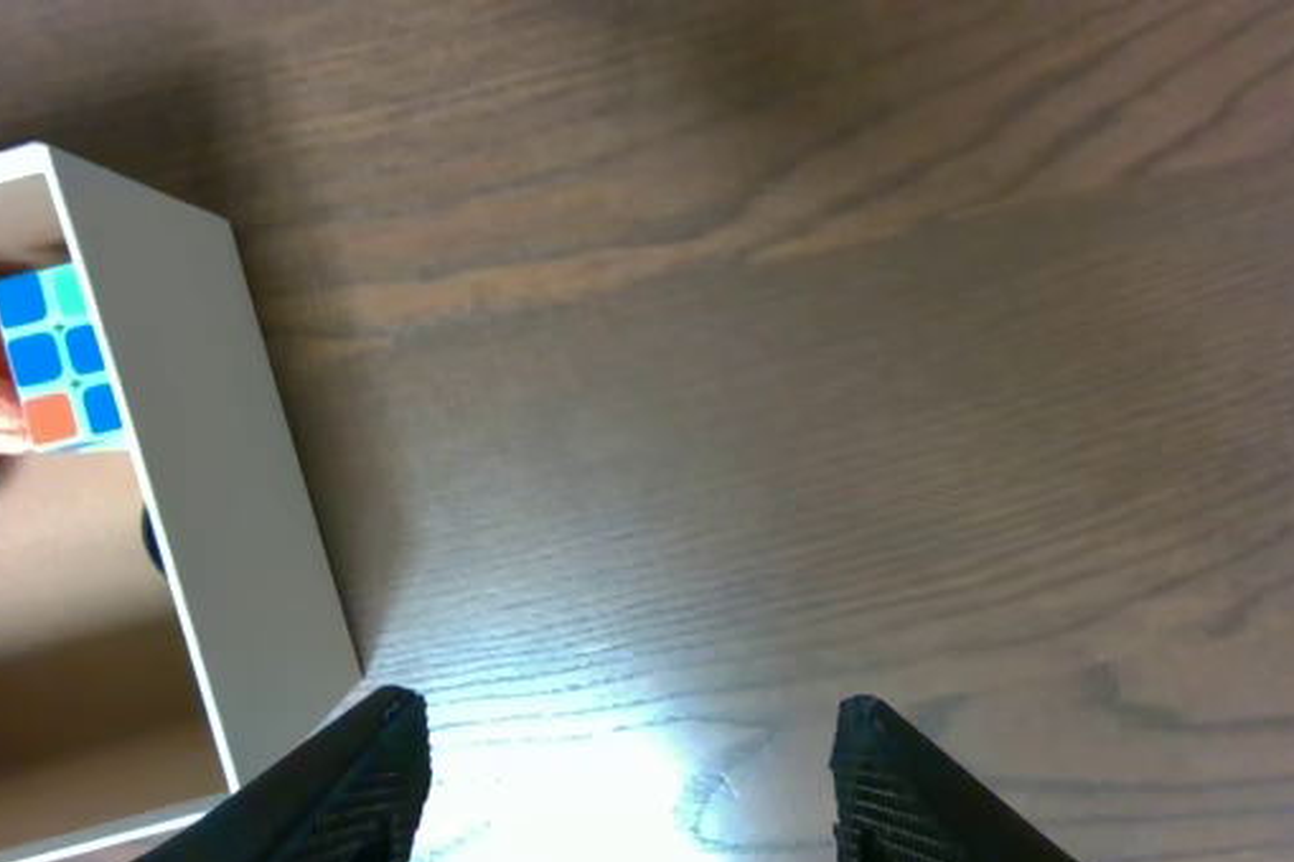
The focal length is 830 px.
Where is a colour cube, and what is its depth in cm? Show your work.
Location: (49, 331)
Edge pixels: (31, 272), (83, 448)
Size in pixels = sqrt((83 - 31)^2 + (448 - 272)^2) = 184 px
Actual size: about 5.7 cm
Depth = focal length * actual size / size in pixels = 830 * 5.7 / 184 = 25.7 cm
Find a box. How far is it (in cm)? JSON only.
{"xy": [128, 685], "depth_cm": 32.1}
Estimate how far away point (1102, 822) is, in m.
0.325
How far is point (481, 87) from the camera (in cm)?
30.8
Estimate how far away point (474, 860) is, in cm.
32.9
